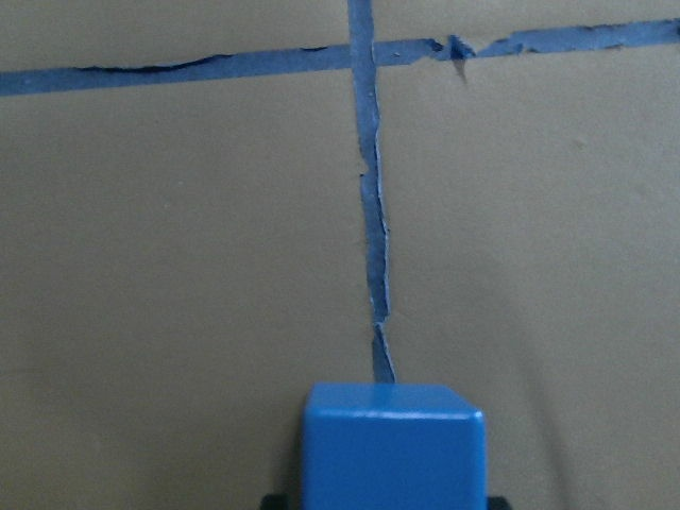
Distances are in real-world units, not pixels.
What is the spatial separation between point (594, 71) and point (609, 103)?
14 millimetres

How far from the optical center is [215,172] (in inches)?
7.59

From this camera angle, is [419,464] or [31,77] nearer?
[419,464]

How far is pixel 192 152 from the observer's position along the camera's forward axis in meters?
0.194

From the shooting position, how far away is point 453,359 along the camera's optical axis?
184 mm

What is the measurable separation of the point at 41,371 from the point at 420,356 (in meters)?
0.145

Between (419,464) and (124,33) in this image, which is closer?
(419,464)

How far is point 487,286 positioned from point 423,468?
7.4cm

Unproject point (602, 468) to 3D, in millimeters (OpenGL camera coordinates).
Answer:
(96, -78, -179)

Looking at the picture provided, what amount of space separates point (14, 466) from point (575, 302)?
22.1 centimetres

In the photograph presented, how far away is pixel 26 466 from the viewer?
0.186 meters

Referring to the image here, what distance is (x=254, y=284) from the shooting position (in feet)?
0.619

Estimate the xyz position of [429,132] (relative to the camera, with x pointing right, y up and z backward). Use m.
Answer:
(0.034, 0.047, -0.191)

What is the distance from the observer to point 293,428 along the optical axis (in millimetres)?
184

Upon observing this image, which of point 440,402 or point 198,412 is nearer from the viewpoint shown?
point 440,402

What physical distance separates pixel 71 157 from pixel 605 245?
210 millimetres

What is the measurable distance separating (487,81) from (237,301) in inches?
5.10

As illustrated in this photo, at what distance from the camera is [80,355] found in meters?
0.189

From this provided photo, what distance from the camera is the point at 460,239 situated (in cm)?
18.8

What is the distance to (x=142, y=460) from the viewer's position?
0.605 ft

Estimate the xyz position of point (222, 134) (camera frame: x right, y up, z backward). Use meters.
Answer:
(-0.047, 0.047, -0.194)
